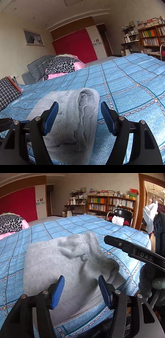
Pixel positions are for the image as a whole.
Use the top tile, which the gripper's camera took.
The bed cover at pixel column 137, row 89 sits 23 centimetres from the camera.
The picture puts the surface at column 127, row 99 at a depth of 20 centimetres.
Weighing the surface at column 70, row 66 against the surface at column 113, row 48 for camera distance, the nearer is the surface at column 70, row 66.
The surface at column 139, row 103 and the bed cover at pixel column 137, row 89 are 9 centimetres apart.
